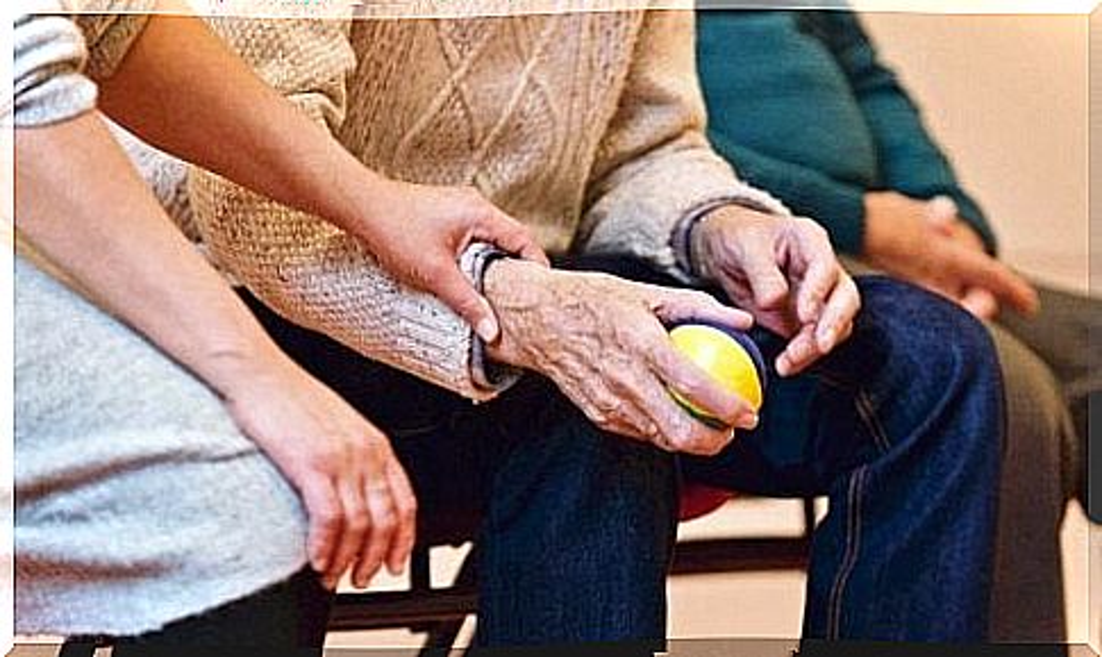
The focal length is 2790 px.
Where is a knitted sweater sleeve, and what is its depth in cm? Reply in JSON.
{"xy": [316, 246], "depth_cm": 188.2}
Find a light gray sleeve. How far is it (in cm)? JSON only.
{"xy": [48, 71], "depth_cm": 169.1}
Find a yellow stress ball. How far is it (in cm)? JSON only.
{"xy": [721, 364], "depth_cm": 184.1}
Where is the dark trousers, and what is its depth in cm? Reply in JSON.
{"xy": [803, 444], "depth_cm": 201.3}
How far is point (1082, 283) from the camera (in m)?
2.052
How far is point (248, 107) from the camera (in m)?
1.828
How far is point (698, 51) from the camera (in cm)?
208.3
